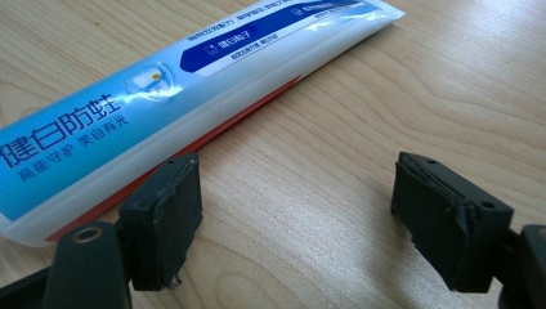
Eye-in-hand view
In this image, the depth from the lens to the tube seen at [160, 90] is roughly 94 millimeters.
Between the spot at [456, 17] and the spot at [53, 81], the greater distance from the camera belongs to the spot at [456, 17].
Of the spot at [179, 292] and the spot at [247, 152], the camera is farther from the spot at [247, 152].
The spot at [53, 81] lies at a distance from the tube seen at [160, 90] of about 86 millimeters.
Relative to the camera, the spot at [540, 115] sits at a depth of 126 millimeters.
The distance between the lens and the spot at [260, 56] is 110 millimeters.
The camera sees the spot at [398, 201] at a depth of 95 millimeters.
